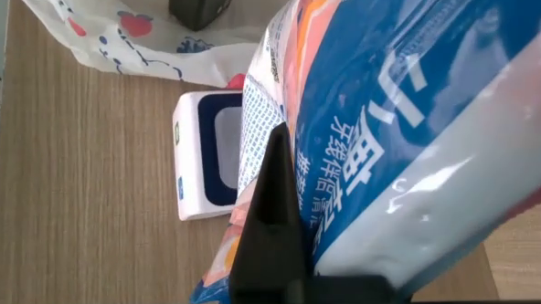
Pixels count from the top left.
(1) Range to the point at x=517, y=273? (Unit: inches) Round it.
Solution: 13 in
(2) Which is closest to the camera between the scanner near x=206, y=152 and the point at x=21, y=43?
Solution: The scanner near x=206, y=152
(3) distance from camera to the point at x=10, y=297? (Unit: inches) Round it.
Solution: 8 in
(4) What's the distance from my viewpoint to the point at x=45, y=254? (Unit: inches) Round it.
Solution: 8 in
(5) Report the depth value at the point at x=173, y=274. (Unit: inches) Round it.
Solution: 9 in
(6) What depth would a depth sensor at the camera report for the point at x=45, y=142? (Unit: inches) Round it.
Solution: 9 in
